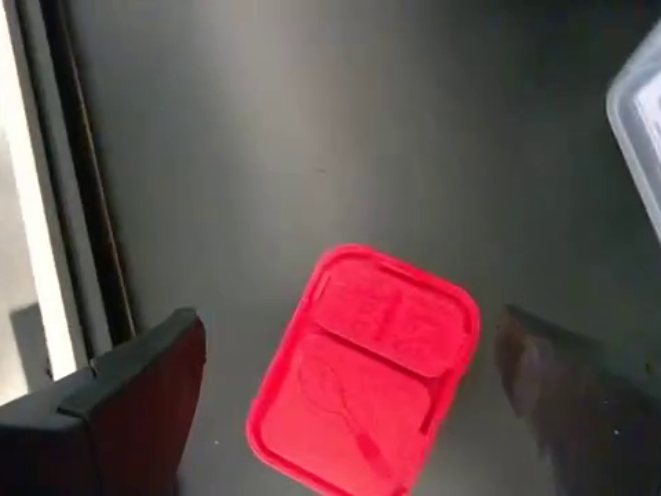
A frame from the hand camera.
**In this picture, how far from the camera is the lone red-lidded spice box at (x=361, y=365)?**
About 11.3 cm.

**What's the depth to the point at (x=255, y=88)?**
About 21.5 cm.

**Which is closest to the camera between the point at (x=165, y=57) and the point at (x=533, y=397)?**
The point at (x=533, y=397).

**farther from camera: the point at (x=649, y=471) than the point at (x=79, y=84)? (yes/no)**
No.

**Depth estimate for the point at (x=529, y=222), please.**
About 19.8 cm.

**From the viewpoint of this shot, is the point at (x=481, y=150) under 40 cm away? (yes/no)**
Yes.

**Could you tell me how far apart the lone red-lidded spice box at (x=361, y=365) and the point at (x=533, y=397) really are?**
About 4.0 cm.

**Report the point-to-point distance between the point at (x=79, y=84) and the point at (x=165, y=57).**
About 4.8 cm.

